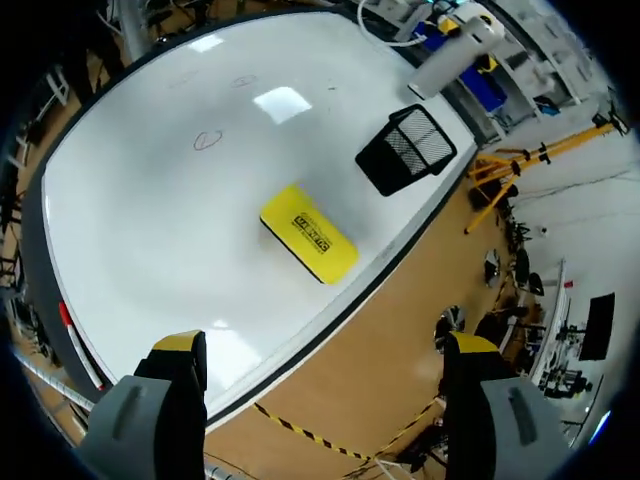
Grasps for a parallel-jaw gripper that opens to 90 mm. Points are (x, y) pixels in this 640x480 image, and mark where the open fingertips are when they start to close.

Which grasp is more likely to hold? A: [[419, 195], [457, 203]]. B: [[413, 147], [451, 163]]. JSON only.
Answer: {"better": "B", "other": "slips"}

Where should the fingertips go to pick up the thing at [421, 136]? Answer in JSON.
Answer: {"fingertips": [[375, 125], [420, 188]]}

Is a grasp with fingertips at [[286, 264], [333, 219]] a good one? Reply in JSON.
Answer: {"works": true}

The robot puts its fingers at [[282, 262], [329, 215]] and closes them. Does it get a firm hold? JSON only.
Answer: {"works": true}

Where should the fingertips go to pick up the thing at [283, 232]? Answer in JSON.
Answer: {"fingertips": [[283, 260], [328, 216]]}

